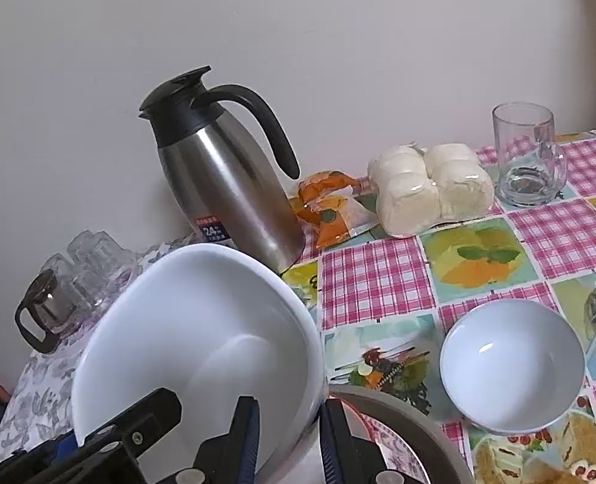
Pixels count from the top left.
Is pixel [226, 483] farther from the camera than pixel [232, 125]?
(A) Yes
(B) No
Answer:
B
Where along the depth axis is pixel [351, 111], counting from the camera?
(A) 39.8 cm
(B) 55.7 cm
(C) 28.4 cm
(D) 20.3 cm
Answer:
B
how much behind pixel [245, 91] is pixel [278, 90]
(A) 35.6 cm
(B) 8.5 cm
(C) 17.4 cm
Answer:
C
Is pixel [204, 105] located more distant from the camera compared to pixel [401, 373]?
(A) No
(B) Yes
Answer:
B
